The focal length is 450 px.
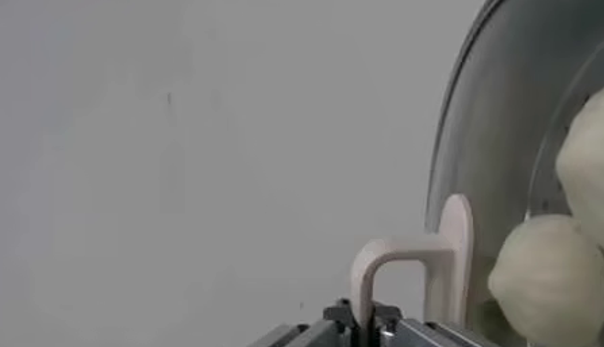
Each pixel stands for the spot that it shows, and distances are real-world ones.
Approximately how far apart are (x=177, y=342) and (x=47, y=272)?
16.1cm

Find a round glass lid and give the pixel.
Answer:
(508,103)

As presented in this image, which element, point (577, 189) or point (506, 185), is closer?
point (577, 189)

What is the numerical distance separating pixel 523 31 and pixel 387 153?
26.7 centimetres

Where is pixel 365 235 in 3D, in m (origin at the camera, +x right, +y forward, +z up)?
(0.070, 0.481, -0.068)

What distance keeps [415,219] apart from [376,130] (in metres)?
0.106

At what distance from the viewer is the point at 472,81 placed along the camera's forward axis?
0.246 meters

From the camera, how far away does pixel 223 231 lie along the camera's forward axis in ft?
1.600

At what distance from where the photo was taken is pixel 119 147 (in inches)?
19.14

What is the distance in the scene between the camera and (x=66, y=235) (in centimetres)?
49.7

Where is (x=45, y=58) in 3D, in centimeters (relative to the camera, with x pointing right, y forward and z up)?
(-26.1, 48.3, 11.6)

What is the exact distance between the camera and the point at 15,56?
485 millimetres

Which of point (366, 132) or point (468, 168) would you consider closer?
point (468, 168)

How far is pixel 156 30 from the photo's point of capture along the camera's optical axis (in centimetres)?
47.3

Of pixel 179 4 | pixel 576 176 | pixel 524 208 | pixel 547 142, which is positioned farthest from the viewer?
pixel 179 4

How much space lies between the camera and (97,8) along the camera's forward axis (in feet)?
1.558

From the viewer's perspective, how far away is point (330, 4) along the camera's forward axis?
464 millimetres

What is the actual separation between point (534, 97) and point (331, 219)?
0.917 ft
